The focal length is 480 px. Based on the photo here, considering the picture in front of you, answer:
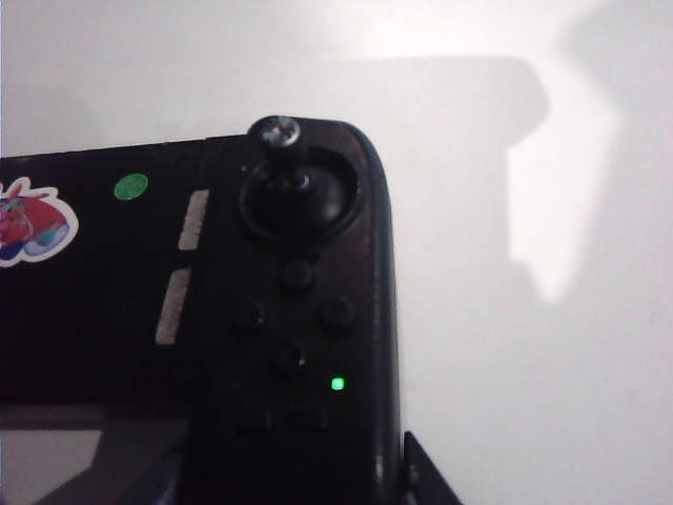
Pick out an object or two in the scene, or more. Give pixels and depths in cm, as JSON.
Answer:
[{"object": "twin stick", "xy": [276, 136], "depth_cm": 9.8}]

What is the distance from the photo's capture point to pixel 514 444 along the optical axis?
0.121 m

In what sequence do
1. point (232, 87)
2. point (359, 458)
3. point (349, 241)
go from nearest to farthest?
point (359, 458) < point (349, 241) < point (232, 87)

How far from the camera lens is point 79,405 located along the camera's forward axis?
0.110m

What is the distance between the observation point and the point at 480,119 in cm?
16.5

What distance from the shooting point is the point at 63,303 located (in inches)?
4.83

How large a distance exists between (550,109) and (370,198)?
0.089 metres

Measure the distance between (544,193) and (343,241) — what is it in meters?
0.078

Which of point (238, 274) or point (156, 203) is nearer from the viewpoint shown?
point (238, 274)

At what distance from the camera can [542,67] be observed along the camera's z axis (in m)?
0.170

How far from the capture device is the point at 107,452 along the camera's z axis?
13.5 centimetres

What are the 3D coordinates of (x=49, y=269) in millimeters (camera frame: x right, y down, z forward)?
(-78, 5, 129)

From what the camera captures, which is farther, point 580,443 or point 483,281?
point 483,281

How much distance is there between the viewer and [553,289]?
0.136 m

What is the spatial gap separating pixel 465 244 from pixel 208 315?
3.16 inches

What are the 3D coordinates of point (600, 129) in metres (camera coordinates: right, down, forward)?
(0.084, -0.039, 0.156)

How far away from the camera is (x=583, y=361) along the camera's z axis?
0.126 meters

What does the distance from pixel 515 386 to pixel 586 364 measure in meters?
0.019
